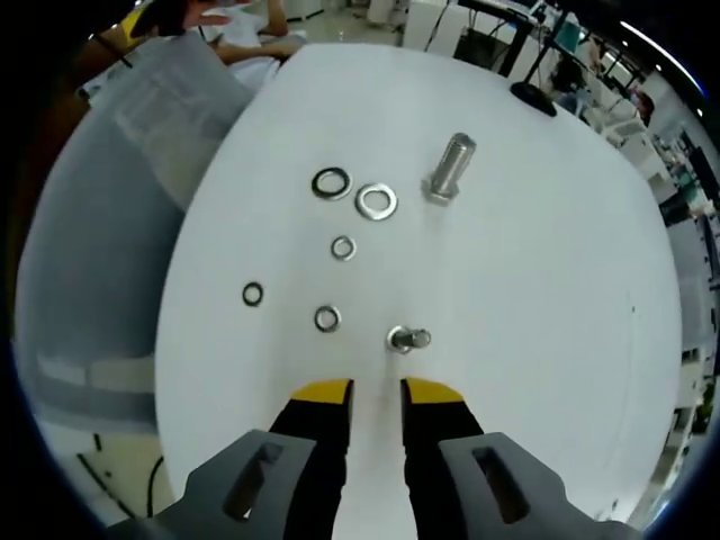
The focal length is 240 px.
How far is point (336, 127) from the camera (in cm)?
21.6
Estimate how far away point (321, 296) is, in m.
0.167
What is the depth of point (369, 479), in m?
0.130
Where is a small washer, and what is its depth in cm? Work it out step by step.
Location: (368, 213)
Edge pixels: (356, 201), (397, 201)
Size in pixels = 397 - 356 = 41 px
Actual size: about 3.4 cm
Distance from the camera = focal length * actual size / size in pixels = 240 * 3.4 / 41 = 19.9 cm
